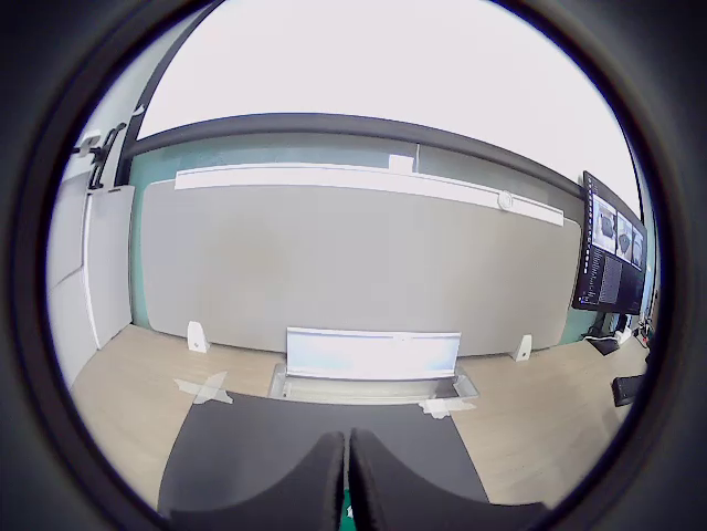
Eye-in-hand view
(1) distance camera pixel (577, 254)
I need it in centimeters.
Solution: 53.3 cm.
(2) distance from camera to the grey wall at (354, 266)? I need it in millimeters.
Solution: 508 mm.
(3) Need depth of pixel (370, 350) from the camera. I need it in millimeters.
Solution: 531 mm.
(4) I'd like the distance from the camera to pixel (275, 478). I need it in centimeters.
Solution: 25.9 cm.
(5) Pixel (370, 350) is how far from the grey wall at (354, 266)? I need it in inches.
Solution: 5.8 in.
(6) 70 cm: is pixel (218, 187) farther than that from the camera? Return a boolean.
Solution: False
